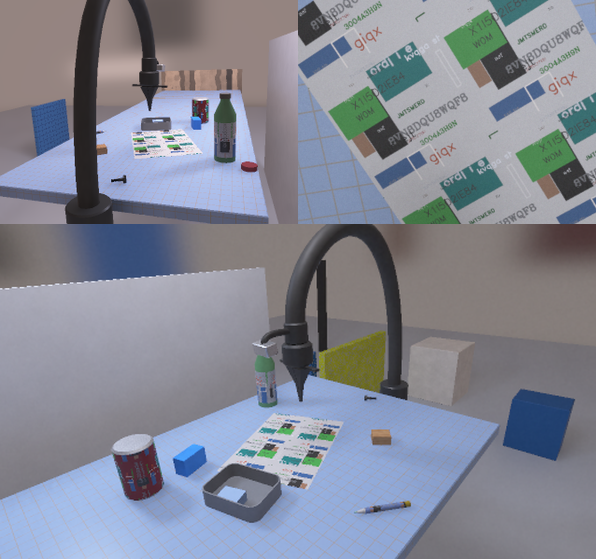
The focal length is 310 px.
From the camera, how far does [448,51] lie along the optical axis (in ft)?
0.783

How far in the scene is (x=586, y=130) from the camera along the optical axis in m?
0.257

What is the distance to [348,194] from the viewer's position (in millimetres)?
262

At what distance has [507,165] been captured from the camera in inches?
10.29

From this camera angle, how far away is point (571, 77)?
0.247 meters

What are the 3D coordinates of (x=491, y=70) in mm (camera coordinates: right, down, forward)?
(35, -33, 243)

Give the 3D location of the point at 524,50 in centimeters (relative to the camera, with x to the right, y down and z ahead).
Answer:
(6.0, -4.8, 24.1)

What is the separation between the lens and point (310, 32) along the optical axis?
0.231m

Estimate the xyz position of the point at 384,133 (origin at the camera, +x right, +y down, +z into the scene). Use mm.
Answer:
(-51, 17, 251)

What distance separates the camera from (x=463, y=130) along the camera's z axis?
0.831 feet

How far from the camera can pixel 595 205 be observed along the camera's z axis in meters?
0.272

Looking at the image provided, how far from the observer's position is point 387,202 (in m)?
0.264
